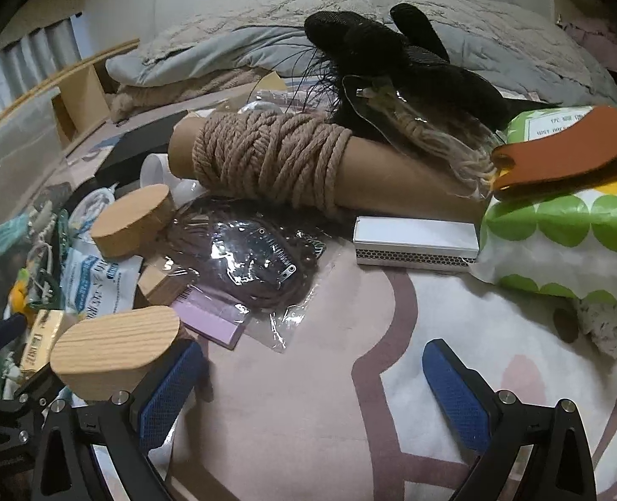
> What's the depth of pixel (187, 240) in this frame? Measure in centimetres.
By my estimate, pixel (187, 240) is 14.1 centimeters from the camera.
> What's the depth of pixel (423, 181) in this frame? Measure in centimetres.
In camera coordinates, pixel (423, 181) has a depth of 11.8 centimeters.
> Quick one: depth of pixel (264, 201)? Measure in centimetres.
From where the picture was taken, pixel (264, 201) is about 14.3 centimeters away.
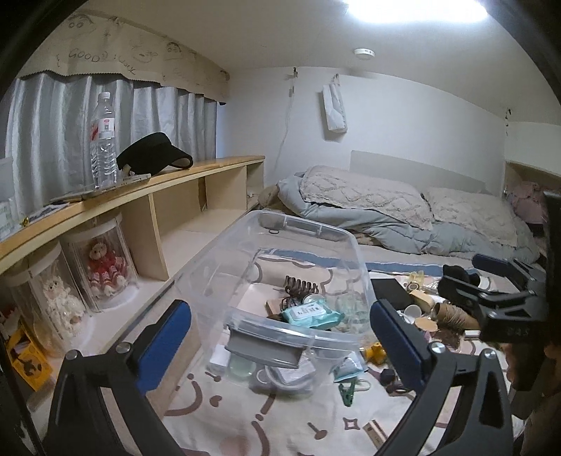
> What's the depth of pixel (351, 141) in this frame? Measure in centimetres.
By my estimate, pixel (351, 141) is 120.4 centimeters from the camera.
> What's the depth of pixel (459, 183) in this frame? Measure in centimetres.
In camera coordinates, pixel (459, 183) has a depth of 109.2 centimeters.
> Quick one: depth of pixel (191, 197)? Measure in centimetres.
From where the picture was taken, pixel (191, 197) is about 103.9 centimeters away.
